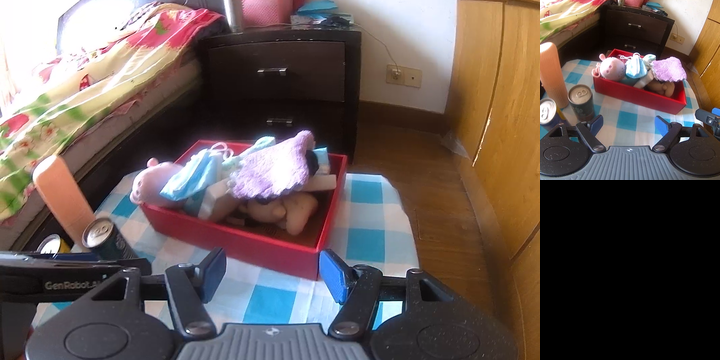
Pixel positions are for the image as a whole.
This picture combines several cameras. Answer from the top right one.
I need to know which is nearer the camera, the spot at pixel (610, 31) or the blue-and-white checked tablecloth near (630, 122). The blue-and-white checked tablecloth near (630, 122)
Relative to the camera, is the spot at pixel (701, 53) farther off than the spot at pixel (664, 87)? Yes
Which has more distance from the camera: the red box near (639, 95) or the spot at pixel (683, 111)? The spot at pixel (683, 111)
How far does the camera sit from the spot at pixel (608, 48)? 84.1cm
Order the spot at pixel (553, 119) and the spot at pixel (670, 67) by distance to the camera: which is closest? The spot at pixel (553, 119)
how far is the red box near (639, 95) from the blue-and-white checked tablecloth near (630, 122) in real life 7.9cm
